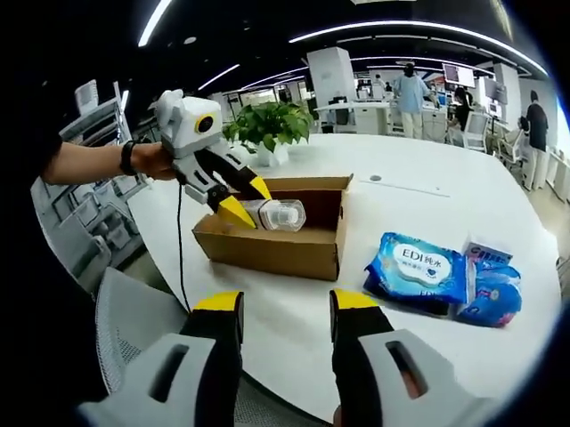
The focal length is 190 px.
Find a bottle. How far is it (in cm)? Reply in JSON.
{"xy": [283, 215], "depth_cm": 19.0}
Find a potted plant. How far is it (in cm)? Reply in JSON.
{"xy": [270, 124], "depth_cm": 68.5}
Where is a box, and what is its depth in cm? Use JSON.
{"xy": [309, 253], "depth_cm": 27.4}
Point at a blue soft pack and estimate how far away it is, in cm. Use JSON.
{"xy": [411, 267], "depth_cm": 23.1}
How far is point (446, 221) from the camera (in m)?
0.321
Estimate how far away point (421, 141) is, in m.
0.766
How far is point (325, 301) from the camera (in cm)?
27.1
